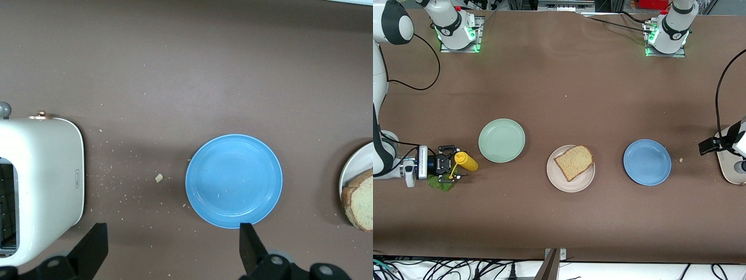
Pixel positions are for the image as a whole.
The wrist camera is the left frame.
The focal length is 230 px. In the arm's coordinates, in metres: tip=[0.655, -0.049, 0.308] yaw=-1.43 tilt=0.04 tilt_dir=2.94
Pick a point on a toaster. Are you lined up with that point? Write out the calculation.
Toaster: at (40, 186)
Going straight down, the gripper lands at: (185, 152)
Error right in the image ≈ -0.213 m
Error up in the image ≈ -0.020 m
Image right, in the arm's axes = (cos(yaw), sin(yaw)) = (cos(-1.43), sin(-1.43)) = (0.140, -0.990)
Image up, in the arm's axes = (-sin(yaw), cos(yaw)) = (0.990, 0.140)
Move = error right * image right + error up * image up = -0.213 * (0.140, -0.990) + (-0.020) * (0.990, 0.140) = (-0.050, 0.208) m
New position = tip + move = (0.655, -0.049) + (-0.050, 0.208) = (0.605, 0.159) m
Distance to move = sqrt((-0.050)^2 + 0.208^2) = 0.214 m
Lined up (within 0.02 m)? 0.214 >= 0.02, so no
